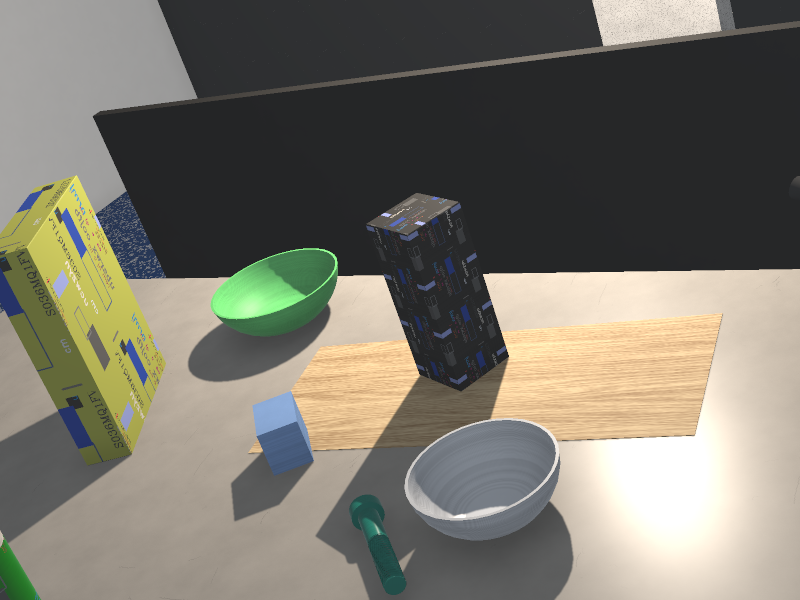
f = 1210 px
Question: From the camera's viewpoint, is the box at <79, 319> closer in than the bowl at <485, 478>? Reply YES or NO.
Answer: NO.

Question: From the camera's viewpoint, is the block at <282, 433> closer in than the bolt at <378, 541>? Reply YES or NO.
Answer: NO.

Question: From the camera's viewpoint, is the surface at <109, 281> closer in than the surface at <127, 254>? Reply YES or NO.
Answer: YES.

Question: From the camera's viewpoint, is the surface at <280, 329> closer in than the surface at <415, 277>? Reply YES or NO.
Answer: NO.

